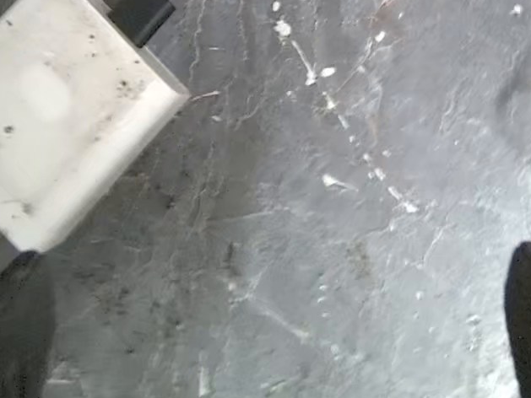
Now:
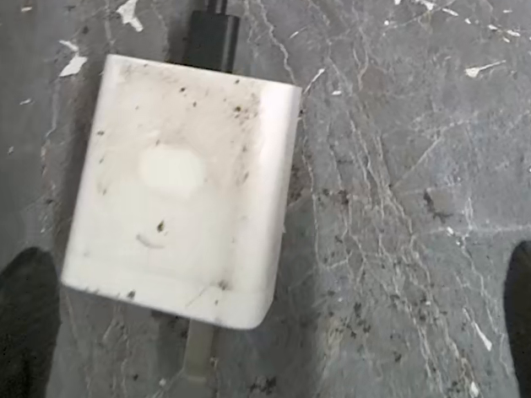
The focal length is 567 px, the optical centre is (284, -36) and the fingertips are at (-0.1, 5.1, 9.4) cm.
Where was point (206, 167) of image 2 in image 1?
[71, 110]
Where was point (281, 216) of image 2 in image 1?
[110, 182]
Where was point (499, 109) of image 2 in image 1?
[329, 223]
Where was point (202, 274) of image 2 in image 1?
[16, 188]
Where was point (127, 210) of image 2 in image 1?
out of view
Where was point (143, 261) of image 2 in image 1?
out of view
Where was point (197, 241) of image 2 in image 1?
[28, 161]
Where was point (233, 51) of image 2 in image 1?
[156, 28]
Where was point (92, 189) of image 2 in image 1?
out of view
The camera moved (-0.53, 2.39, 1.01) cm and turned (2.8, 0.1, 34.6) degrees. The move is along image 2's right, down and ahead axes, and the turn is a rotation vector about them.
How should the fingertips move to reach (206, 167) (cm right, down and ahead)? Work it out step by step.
Match in image 1: (71, 110)
Lens distortion: small, but non-square pixels can throw off triangulation
Depth ≈ 14.8 cm
Right of the camera ≈ -2.0 cm
Down from the camera ≈ 5.0 cm
From the fingertips = (right, down, depth) − fingertips = (-2.0, 5.0, 14.8) − (-0.1, 5.1, 9.4) = (-1.9, -0.1, 5.4) cm
If I closed now, would that point be between the fingertips? no
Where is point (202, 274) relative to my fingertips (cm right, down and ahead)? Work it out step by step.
Match in image 1: (16, 188)
Lens distortion: small, but non-square pixels can throw off triangulation
Depth ≈ 14.2 cm
Right of the camera ≈ -2.1 cm
Down from the camera ≈ 7.3 cm
From the fingertips = (right, down, depth) − fingertips = (-2.1, 7.3, 14.2) − (-0.1, 5.1, 9.4) = (-2.0, 2.2, 4.8) cm
If I closed now, would that point be between the fingertips? no
